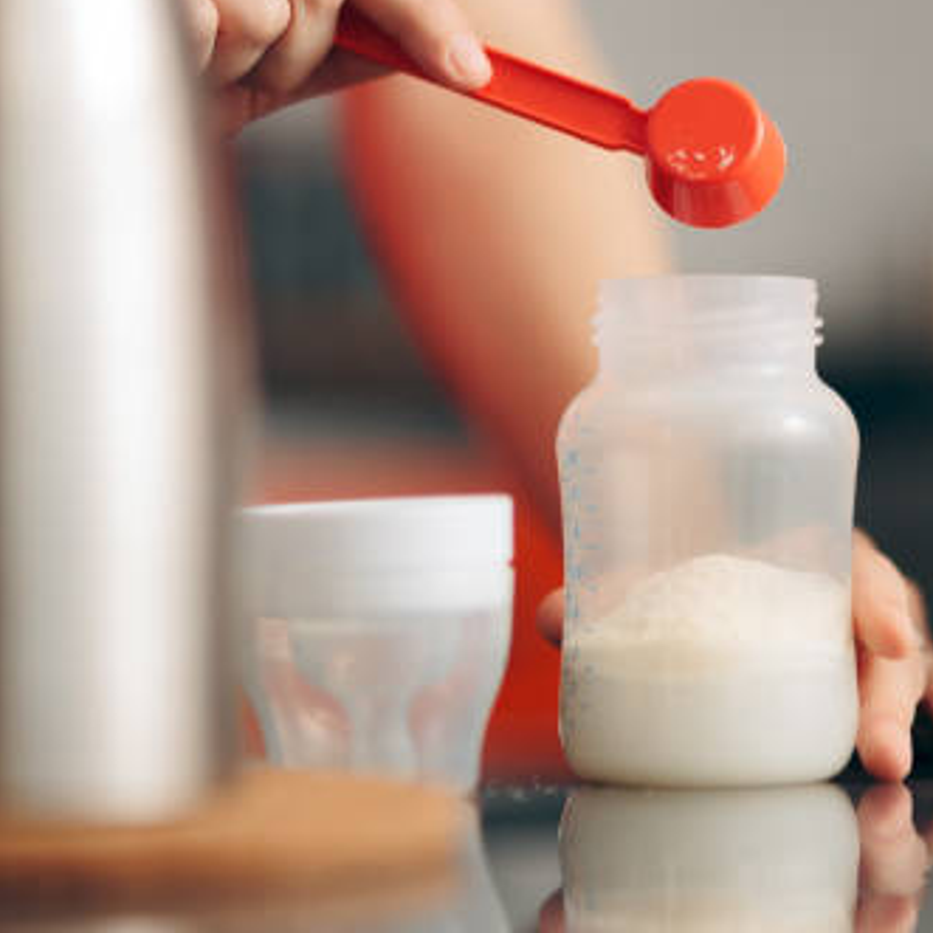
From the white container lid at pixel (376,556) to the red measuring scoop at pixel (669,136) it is 11.9 cm.
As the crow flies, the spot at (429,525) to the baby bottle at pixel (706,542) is 8.2 cm.
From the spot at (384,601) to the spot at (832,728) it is 11.2 cm.
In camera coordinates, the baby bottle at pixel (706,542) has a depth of 75.0 cm.
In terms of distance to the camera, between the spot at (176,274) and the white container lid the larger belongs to the white container lid.
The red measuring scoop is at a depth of 72.8 cm.
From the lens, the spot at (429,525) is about 69.5 cm away.
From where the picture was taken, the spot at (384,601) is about 70.1 cm away.
